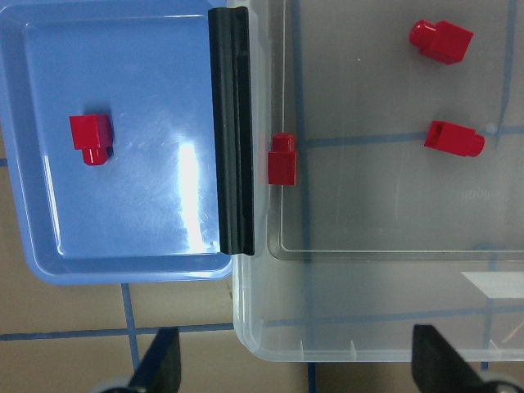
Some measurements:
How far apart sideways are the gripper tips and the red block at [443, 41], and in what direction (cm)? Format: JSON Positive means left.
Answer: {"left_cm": -17.6}
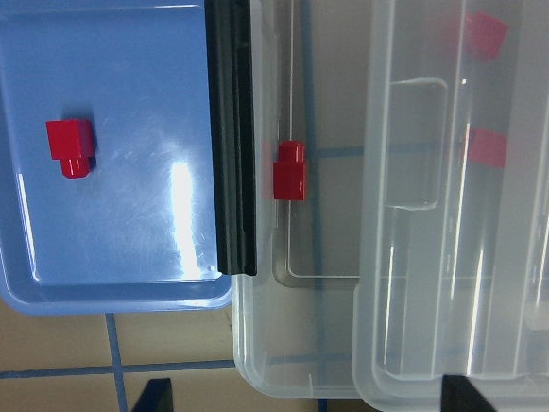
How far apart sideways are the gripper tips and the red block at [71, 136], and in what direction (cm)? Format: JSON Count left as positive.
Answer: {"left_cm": 20.8}
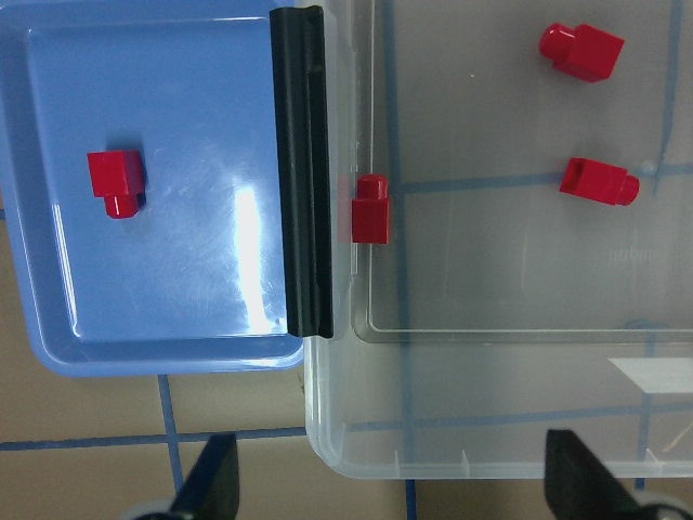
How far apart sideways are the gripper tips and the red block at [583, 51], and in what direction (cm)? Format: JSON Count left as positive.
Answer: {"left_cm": -17.3}
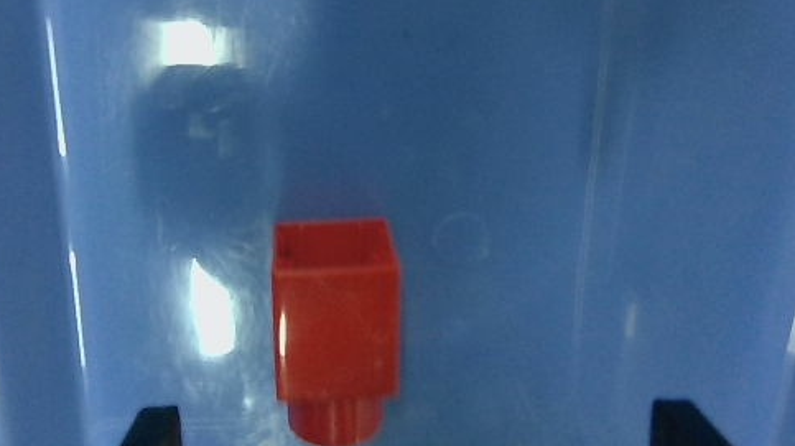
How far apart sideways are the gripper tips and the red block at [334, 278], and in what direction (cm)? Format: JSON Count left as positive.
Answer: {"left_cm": 1.7}
